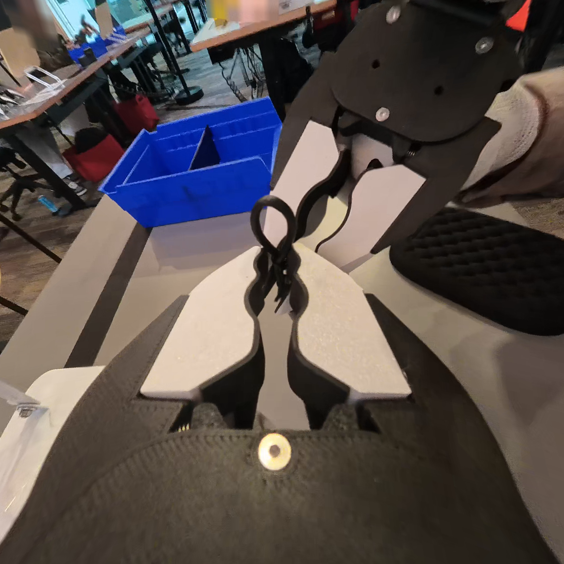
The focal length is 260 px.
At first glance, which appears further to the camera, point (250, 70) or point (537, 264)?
point (250, 70)

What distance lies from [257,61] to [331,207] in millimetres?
3894

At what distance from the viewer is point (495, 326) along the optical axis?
0.269 meters

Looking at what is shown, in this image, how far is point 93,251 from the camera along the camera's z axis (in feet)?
1.637

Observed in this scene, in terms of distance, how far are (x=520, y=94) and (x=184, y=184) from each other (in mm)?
389

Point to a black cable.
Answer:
[270,229]

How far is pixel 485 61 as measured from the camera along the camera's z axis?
10.3 centimetres

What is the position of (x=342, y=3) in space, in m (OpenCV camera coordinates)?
(0.400, -1.844, 1.654)

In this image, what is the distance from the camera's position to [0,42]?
5.042 ft

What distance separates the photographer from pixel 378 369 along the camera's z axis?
7.0 cm

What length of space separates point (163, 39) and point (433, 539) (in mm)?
3974

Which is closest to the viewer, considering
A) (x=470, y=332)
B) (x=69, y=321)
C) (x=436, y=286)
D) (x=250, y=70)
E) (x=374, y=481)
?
(x=374, y=481)

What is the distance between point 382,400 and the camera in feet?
0.208

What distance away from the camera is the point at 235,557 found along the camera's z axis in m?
0.040

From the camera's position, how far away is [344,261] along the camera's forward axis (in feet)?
0.436

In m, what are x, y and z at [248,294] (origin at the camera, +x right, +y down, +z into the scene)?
(-0.012, 0.004, 0.093)

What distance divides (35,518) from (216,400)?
0.035 meters

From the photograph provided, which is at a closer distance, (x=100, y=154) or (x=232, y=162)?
(x=232, y=162)
